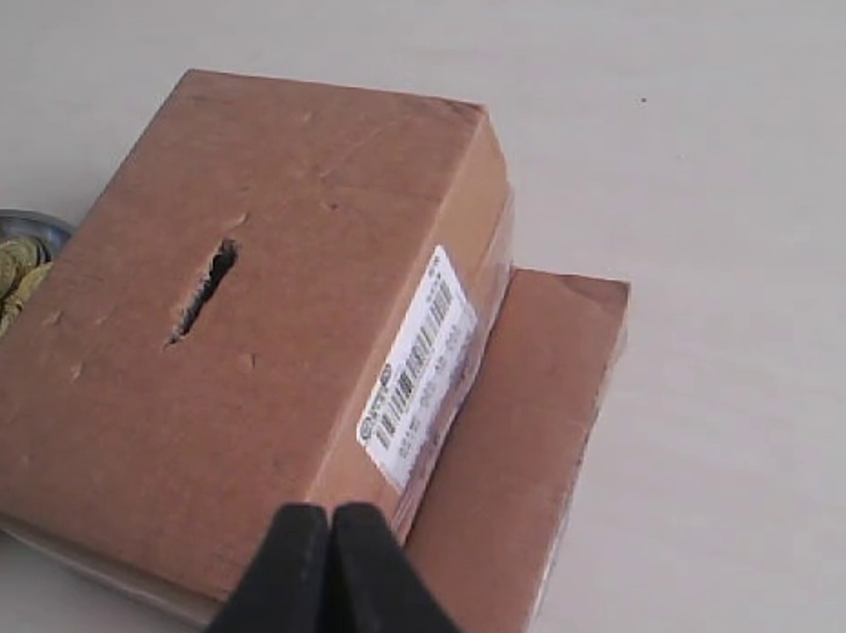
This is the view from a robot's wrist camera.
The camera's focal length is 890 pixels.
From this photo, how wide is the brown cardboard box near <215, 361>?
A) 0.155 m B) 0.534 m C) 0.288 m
A
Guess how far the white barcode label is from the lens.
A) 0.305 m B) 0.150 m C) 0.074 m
A
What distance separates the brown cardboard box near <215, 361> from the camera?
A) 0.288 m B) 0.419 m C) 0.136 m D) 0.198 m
A
